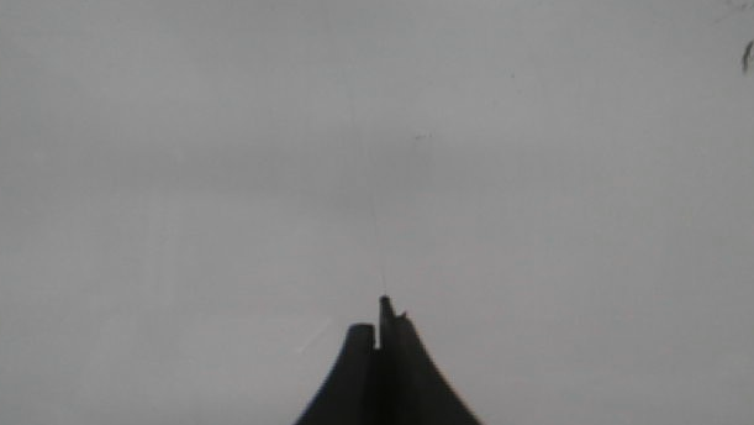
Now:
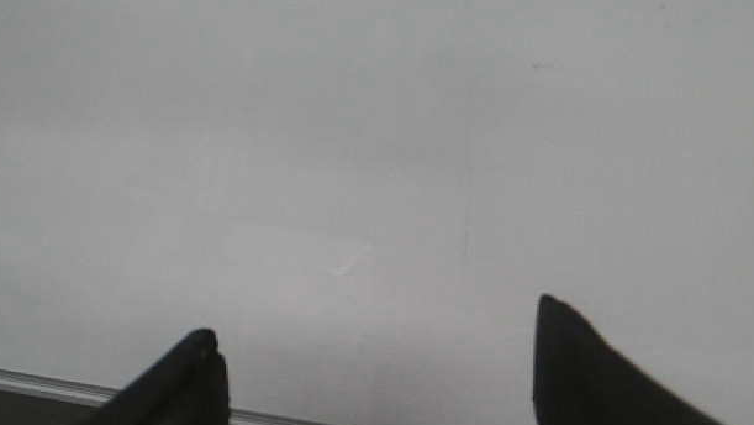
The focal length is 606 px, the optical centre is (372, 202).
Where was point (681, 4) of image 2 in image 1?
[530, 69]
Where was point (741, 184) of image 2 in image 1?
[615, 214]
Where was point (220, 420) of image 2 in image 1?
on the gripper
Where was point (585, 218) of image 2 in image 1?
[490, 262]
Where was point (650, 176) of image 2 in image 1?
[537, 217]
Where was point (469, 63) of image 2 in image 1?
[362, 139]
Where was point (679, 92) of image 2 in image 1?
[544, 142]
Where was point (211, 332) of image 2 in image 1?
on the gripper
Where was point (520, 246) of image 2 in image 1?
[438, 296]
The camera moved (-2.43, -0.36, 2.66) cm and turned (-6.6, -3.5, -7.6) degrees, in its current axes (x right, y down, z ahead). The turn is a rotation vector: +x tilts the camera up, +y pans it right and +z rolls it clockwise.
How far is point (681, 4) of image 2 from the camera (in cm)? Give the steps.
In image 1: (530, 69)
Lens distortion: small
With the camera's turn undone = (530, 69) rotated by (6.6, 3.5, 7.6) degrees = (598, 17)
Parallax in x = 598 - 681 = -83 px
Pixels from centre = 598 - 372 = 226 px
Depth = (focal length * move right - pixels from centre * move ahead) / parallax = (606 * (-2.43) - 226 * 2.66) / (-83) = (-1472.58 - 601.16) / (-83) = -2073.74 / (-83) = 25.0 cm
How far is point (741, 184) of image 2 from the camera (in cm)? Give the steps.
In image 1: (615, 214)
Lens distortion: small
With the camera's turn undone = (615, 214) rotated by (6.6, 3.5, 7.6) degrees = (660, 179)
Parallax in x = 660 - 741 = -81 px
Pixels from centre = 660 - 372 = 288 px
Depth = (focal length * move right - pixels from centre * move ahead) / parallax = (606 * (-2.43) - 288 * 2.66) / (-81) = (-1472.58 - 766.08) / (-81) = -2238.66 / (-81) = 27.6 cm
